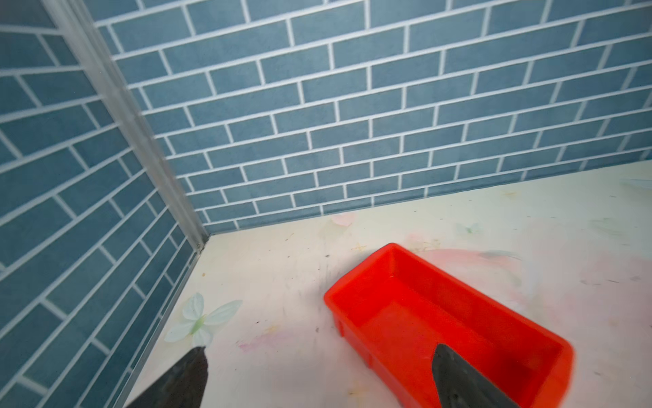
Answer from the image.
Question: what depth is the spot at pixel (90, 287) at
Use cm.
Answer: 32.0 cm

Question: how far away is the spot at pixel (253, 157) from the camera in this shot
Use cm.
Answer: 48.0 cm

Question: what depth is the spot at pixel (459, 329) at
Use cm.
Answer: 27.7 cm

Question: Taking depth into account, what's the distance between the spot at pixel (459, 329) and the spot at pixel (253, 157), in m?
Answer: 0.445 m

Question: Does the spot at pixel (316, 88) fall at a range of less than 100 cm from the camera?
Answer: Yes

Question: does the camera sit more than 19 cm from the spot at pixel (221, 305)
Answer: Yes

